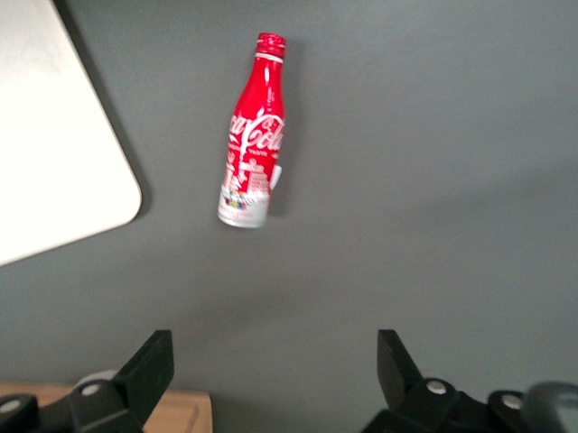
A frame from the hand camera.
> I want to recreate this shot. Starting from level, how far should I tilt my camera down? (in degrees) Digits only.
76
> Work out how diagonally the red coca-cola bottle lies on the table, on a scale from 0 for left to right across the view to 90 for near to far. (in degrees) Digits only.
78
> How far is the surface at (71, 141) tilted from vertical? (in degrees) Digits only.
88
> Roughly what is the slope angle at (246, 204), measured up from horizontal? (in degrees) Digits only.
12
